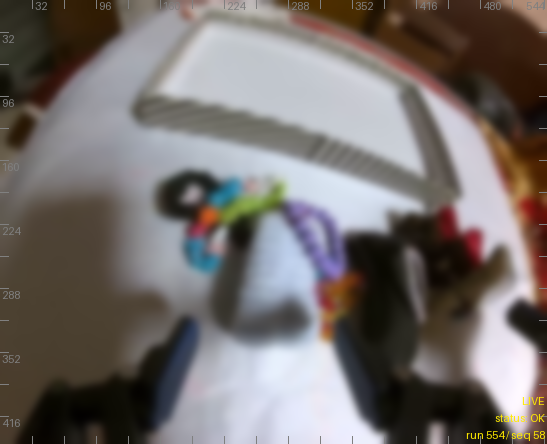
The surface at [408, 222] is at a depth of 220 millimetres.
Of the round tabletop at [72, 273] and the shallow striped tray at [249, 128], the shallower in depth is the round tabletop.
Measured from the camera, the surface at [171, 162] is 192 millimetres away.
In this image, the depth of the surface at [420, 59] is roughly 773 millimetres.
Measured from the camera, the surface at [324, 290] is 173 millimetres away.
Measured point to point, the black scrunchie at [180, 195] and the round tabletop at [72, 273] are 91 millimetres apart.
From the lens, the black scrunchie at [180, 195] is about 159 millimetres away.
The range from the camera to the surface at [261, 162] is 217 millimetres.
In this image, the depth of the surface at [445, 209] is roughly 244 millimetres.
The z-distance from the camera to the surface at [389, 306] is 160 millimetres.
